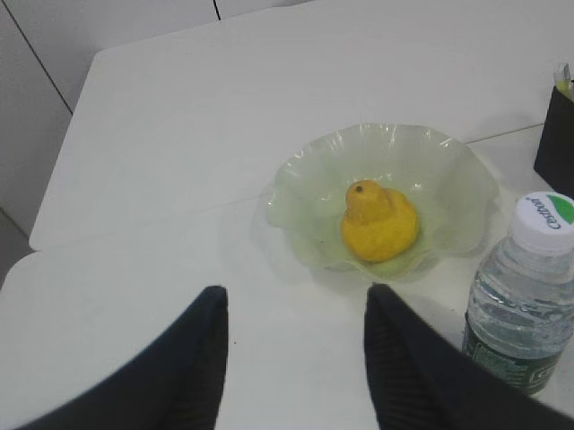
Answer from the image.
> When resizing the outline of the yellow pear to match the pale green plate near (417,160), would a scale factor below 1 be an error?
Yes
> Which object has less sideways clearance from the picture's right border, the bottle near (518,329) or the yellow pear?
The bottle
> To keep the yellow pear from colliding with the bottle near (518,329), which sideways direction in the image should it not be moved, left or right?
Right
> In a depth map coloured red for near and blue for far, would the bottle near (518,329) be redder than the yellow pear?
Yes
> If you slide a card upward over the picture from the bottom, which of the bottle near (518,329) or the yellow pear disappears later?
The yellow pear
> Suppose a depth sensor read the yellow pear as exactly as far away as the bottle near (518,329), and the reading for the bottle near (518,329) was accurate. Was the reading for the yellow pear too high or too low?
Too low
